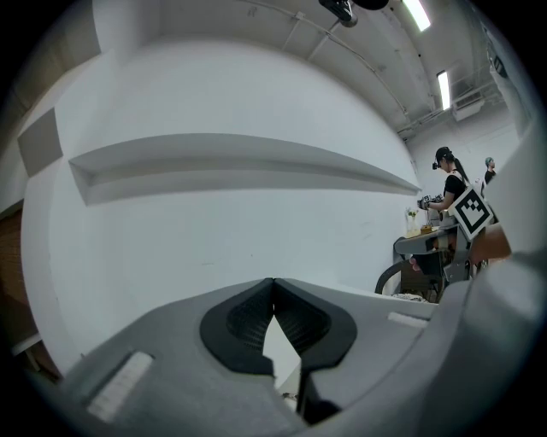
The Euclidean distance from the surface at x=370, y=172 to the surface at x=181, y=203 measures 54.8 inches.
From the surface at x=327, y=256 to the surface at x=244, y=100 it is 35.0 inches.
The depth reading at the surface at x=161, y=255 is 15.1 inches.
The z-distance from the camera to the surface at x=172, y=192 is 17.2 inches.
